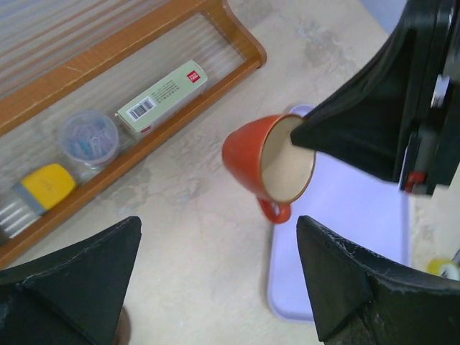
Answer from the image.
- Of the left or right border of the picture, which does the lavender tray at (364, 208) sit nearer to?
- right
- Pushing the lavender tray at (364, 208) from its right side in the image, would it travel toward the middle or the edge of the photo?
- the middle
